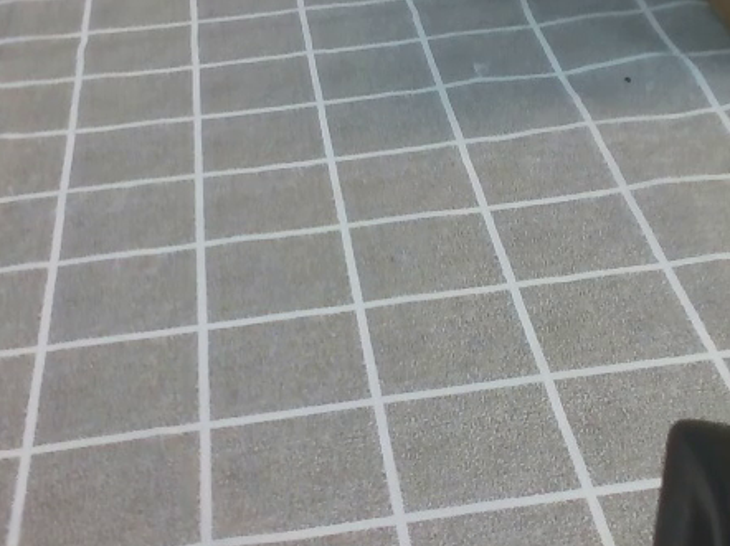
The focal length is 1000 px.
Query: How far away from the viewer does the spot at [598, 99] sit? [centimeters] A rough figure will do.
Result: About 38 cm.
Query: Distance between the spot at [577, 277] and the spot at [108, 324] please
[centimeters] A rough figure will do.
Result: About 14 cm.
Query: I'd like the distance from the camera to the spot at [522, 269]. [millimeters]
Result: About 314 mm.
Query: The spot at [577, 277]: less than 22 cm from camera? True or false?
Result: False.
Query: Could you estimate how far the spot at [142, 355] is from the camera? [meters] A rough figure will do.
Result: About 0.29 m.
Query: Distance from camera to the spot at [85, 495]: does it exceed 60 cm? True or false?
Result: False.
